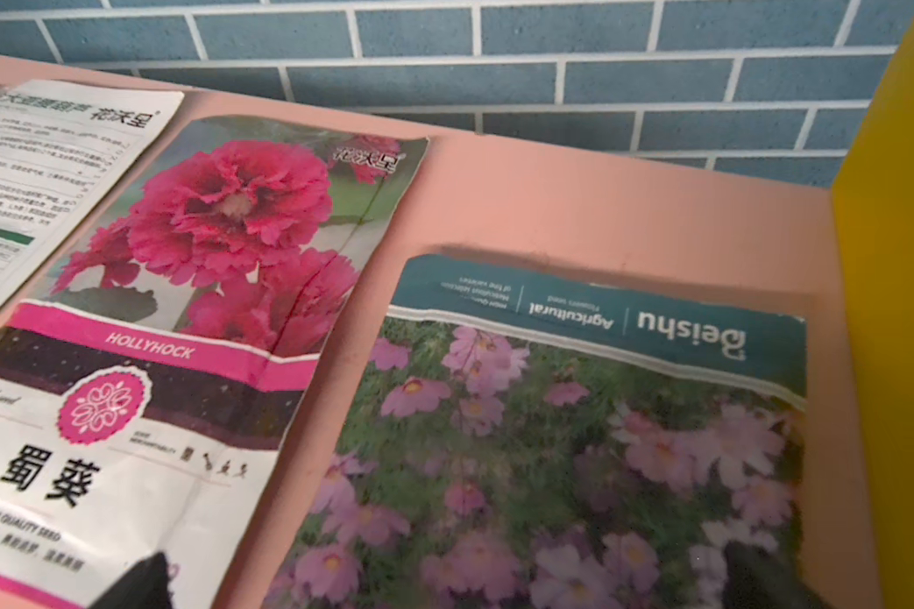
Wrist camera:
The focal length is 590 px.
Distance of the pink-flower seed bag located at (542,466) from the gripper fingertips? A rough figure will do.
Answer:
Distance is 0.06 m.
